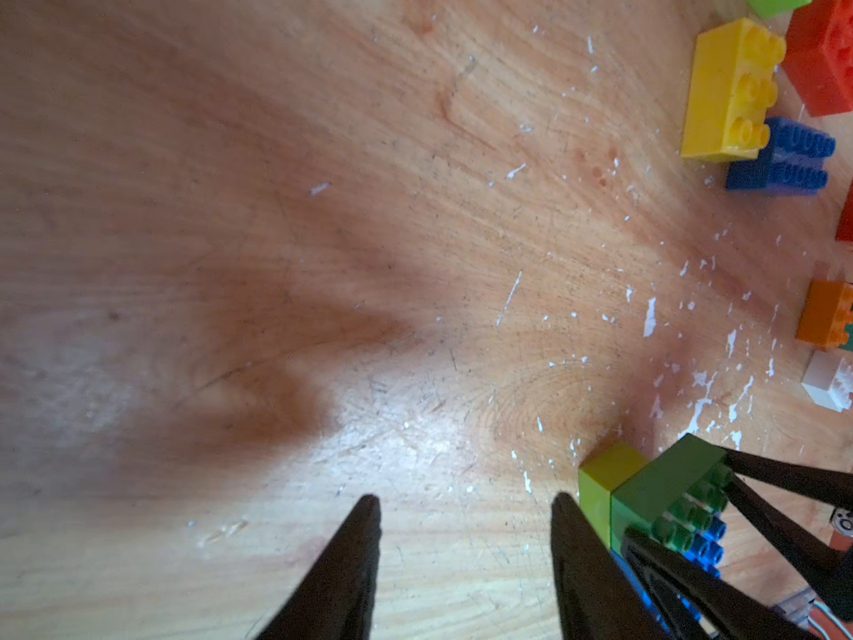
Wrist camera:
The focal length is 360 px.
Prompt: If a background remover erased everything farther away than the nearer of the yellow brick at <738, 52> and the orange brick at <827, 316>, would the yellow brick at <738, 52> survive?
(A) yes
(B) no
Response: A

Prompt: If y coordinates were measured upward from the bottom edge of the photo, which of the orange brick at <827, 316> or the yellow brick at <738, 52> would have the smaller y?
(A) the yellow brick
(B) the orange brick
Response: B

